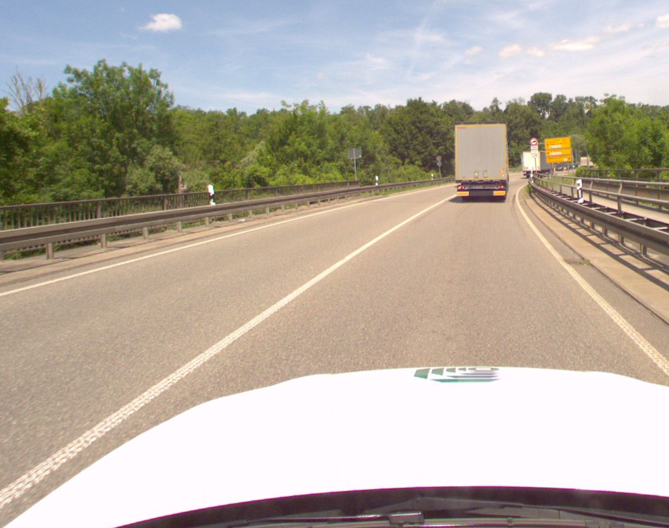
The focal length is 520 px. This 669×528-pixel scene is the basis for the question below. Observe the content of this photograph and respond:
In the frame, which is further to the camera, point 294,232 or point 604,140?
point 604,140

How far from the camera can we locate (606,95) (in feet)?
118

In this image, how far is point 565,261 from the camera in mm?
8199

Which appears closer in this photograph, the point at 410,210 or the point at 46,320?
the point at 46,320

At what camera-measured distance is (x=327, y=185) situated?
2810 centimetres

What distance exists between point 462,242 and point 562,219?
496 cm

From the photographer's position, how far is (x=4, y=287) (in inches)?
341

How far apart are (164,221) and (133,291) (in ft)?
18.9

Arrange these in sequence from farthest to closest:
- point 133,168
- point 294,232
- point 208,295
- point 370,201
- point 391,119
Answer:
point 391,119, point 133,168, point 370,201, point 294,232, point 208,295

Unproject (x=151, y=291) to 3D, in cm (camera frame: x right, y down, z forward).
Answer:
(-228, 29, 771)

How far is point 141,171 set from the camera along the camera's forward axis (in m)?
49.9

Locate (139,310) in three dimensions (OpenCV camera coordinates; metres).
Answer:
(-2.12, 0.47, 6.80)

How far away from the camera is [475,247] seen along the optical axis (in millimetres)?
10195

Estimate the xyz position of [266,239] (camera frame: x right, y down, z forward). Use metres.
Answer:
(-1.48, -0.63, 13.01)

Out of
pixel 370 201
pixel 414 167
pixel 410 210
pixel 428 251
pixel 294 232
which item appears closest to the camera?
pixel 428 251

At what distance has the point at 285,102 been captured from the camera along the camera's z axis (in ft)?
146

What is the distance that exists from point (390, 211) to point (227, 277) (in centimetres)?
1313

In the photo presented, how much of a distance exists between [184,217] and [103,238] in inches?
69.2

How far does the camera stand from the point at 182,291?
25.1ft

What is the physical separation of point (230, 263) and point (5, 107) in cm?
1399

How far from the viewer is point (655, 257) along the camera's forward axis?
7.36m

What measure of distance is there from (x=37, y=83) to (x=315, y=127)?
1183 inches

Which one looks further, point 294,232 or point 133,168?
point 133,168
